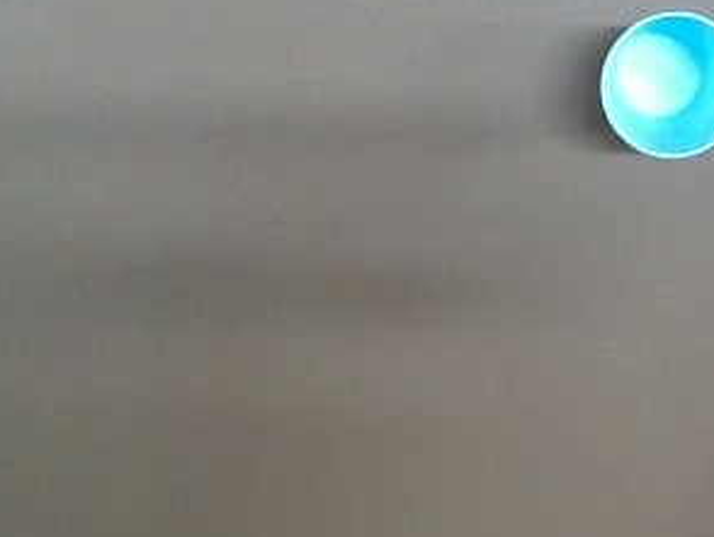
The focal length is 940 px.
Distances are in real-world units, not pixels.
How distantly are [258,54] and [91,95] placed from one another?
0.12m

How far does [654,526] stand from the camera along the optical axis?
2.051ft

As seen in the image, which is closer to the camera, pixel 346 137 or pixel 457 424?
pixel 346 137

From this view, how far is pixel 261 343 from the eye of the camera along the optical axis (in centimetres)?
64.7

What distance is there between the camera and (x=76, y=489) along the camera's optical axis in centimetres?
70.8

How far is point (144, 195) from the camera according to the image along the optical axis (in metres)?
0.63

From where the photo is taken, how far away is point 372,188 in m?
0.60

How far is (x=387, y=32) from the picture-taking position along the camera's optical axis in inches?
22.49

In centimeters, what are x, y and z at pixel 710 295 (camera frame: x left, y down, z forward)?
(-22.4, 1.7, 57.4)

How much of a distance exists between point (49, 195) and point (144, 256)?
7.3 cm

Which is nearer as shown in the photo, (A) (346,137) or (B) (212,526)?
(A) (346,137)

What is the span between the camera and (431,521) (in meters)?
0.66

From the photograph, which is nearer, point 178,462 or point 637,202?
point 637,202

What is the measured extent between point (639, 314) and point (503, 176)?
0.12m

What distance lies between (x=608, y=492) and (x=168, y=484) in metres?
0.31

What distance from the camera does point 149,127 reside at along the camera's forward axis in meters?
0.62

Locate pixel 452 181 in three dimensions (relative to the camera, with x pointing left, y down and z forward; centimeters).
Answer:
(-6.1, -5.5, 58.9)

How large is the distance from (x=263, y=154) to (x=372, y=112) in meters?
0.08

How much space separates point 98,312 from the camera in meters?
0.67

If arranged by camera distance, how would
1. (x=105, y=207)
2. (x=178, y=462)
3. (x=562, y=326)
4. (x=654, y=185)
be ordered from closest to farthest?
1. (x=654, y=185)
2. (x=562, y=326)
3. (x=105, y=207)
4. (x=178, y=462)

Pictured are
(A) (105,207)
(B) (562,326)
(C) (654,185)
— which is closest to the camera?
(C) (654,185)

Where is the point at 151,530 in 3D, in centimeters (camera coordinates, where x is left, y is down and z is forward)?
(14.4, 18.7, 70.5)

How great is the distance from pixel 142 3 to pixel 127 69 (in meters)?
0.04
